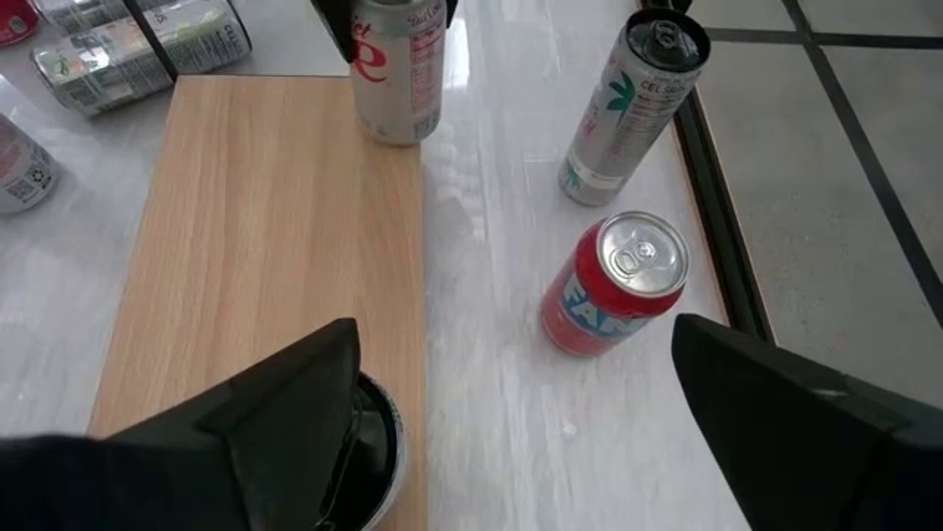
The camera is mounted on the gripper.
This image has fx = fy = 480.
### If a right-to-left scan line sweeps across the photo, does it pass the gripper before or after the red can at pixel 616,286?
after

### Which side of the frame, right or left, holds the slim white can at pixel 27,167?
left

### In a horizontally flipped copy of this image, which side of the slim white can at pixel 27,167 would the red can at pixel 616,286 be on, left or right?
left

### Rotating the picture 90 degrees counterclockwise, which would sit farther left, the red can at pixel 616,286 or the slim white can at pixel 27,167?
the slim white can

